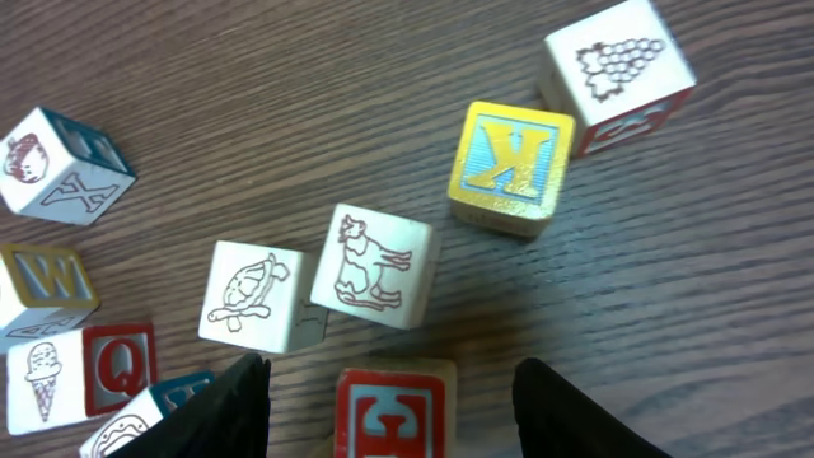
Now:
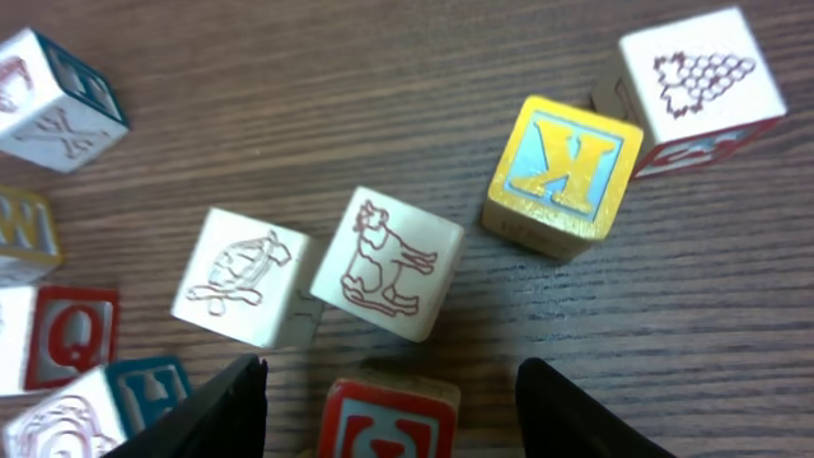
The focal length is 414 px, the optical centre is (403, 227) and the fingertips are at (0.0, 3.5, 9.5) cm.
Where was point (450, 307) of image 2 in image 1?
[438, 293]
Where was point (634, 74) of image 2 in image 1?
[561, 67]
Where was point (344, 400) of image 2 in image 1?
[351, 386]
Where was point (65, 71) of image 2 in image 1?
[73, 138]
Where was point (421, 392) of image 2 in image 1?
[415, 370]
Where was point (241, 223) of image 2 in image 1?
[243, 250]
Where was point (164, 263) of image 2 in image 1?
[186, 292]
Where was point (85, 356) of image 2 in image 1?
[133, 382]
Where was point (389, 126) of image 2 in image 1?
[363, 140]
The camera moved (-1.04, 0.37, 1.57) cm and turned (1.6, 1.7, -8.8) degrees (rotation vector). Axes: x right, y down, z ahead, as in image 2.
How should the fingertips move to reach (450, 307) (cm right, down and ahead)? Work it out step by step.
In image 1: (438, 293)
Lens distortion: small
Without the rotation = (438, 293) rotated by (-1.6, -1.7, 8.8) degrees = (414, 308)
Shift in x = 414 - 450 = -36 px
Pixels from centre = 414 - 403 = 11 px
Depth = (focal length * move right - pixels from centre * move ahead) / shift = (414 * (-1.04) - 11 * 1.57) / (-36) = (-430.56 - 17.27) / (-36) = -447.83 / (-36) = 12.4 cm
Right of the camera = (x - centre x) * depth / focal length = (450 - 403) * 12.4 / 414 = 1.4 cm
Down from the camera = (y - centre y) * depth / focal length = (307 - 227) * 12.4 / 414 = 2.4 cm
From the fingertips = (right, down, depth) - fingertips = (1.4, 2.4, 12.4) - (0.0, 3.5, 9.5) = (1.4, -1.1, 2.9) cm
If I closed now, would that point be between the fingertips? no
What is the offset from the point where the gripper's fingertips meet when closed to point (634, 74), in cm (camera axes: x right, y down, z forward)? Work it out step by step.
In image 1: (561, 67)
Lens distortion: small
Without the rotation = (561, 67) rotated by (-1.6, -1.7, 8.8) degrees = (567, 106)
Shift in x = 567 - 634 = -67 px
Pixels from centre = 567 - 403 = 164 px
Depth = (focal length * move right - pixels from centre * move ahead) / shift = (414 * (-1.04) - 164 * 1.57) / (-67) = (-430.56 - 257.48) / (-67) = -688.04 / (-67) = 10.3 cm
Right of the camera = (x - centre x) * depth / focal length = (634 - 403) * 10.3 / 414 = 5.7 cm
Down from the camera = (y - centre y) * depth / focal length = (74 - 227) * 10.3 / 414 = -3.8 cm
From the fingertips = (right, down, depth) - fingertips = (5.7, -3.8, 10.3) - (0.0, 3.5, 9.5) = (5.7, -7.3, 0.8) cm
If I closed now, would that point be between the fingertips? no
